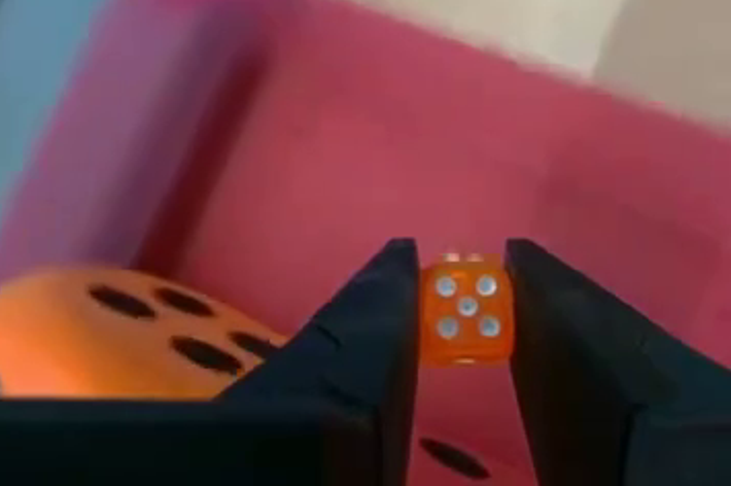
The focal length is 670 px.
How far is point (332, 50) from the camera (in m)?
0.20
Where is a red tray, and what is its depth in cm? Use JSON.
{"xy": [715, 221], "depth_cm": 17.2}
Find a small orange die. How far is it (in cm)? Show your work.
Position in the image: (462, 303)
Edges: (466, 256), (466, 363)
Span in the image = 363 − 256 = 107 px
True span ≈ 1.5 cm
Distance from the camera = focal length × true span ÷ span in the image = 670 × 1.5 ÷ 107 = 9.4 cm
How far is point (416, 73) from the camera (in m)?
0.20
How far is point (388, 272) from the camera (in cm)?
9.0
